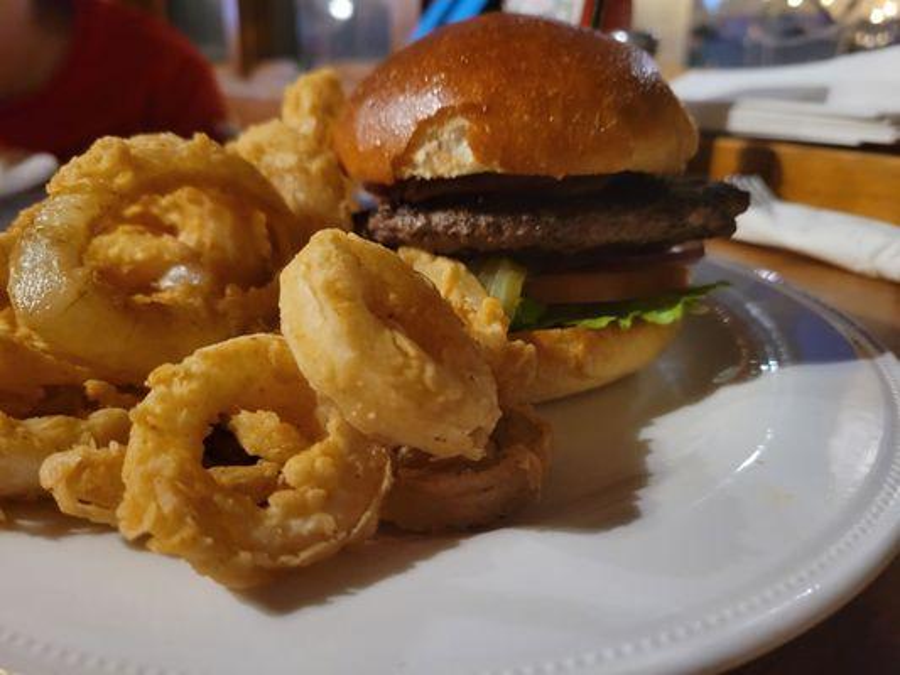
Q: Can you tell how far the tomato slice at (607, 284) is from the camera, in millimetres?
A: 413 mm
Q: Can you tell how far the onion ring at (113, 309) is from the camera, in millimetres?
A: 334 mm
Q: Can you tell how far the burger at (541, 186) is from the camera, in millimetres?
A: 408 mm
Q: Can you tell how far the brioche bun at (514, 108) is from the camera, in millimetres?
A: 394 mm
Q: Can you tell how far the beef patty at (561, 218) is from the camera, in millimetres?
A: 399 mm
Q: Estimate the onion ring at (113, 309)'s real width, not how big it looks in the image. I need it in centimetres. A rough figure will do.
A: 7 cm
